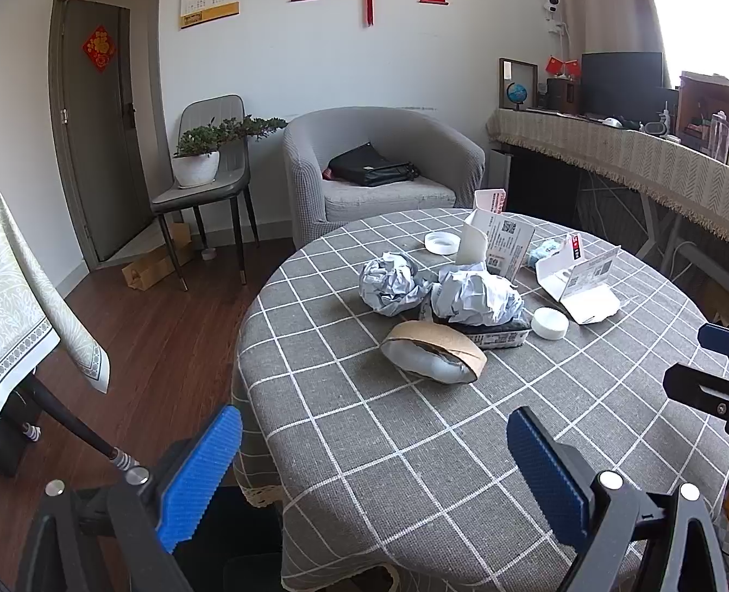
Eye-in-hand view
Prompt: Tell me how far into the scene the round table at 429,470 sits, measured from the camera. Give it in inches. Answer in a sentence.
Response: The photo places the round table at 429,470 at a depth of 5.9 inches.

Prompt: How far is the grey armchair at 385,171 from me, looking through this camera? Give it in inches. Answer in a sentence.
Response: From where the picture was taken, the grey armchair at 385,171 is about 49.2 inches away.

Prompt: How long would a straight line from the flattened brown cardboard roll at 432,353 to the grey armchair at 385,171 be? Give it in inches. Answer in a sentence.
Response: A string stretched from the flattened brown cardboard roll at 432,353 to the grey armchair at 385,171 would measure 46.4 inches.

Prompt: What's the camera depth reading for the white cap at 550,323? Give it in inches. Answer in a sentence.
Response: Looking through the camera, the white cap at 550,323 is about 9.1 inches away.

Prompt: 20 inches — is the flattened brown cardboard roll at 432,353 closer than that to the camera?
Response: yes

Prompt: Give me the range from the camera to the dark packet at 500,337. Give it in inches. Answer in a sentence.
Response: Seen from the camera, the dark packet at 500,337 lies at a depth of 8.4 inches.

